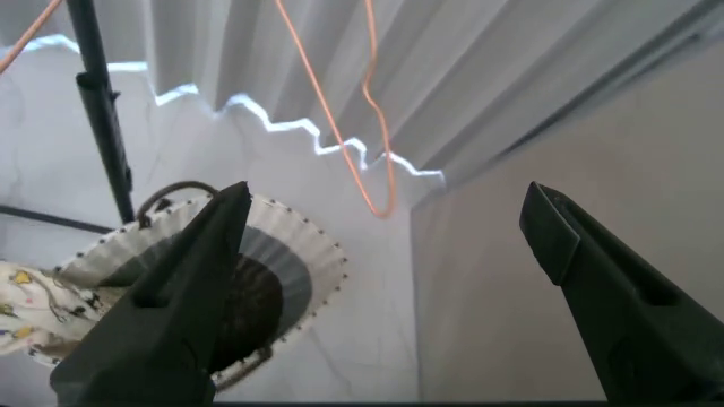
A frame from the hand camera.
Compare the depth of the spot at pixel (299, 115) and the spot at pixel (513, 204); which is closer to the camera?
the spot at pixel (513, 204)
Compare the depth of the spot at pixel (384, 369) and the spot at pixel (425, 132); which is closer to the camera?
the spot at pixel (384, 369)
Compare the depth of the spot at pixel (551, 146) and the spot at pixel (656, 244); which is closer to the camera?
the spot at pixel (656, 244)
Estimate the distance that separates the spot at pixel (493, 92) and the spot at pixel (425, 132).
about 11.9 in
What is the direct line distance between the spot at pixel (513, 204) and the spot at pixel (656, 244)?
about 15.3 in
depth from camera for the spot at pixel (493, 92)
about 44.1 in
